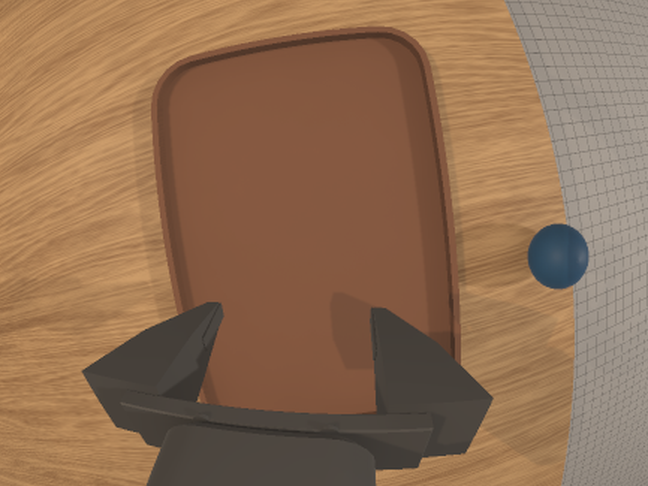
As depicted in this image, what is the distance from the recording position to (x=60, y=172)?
0.215m

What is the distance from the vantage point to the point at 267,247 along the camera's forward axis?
213 millimetres

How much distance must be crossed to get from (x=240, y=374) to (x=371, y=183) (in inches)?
6.03

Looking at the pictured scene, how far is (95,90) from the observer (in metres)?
0.208

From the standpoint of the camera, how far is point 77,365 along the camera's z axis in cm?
23.1

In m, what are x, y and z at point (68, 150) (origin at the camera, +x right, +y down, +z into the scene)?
(-0.197, -0.071, 0.213)

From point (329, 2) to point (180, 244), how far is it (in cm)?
19.1

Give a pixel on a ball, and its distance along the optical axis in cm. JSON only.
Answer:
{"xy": [558, 256], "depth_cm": 17.4}

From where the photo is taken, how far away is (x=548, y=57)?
75.7 centimetres

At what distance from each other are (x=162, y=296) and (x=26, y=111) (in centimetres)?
21.0

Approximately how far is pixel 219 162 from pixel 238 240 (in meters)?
0.050

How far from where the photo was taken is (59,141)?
21.2 cm

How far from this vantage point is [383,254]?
212 millimetres

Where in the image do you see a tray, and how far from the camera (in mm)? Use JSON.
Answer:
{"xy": [306, 210], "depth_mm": 211}

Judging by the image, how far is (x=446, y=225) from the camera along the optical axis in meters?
0.202

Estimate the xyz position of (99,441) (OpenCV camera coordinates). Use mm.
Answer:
(-207, 181, 239)
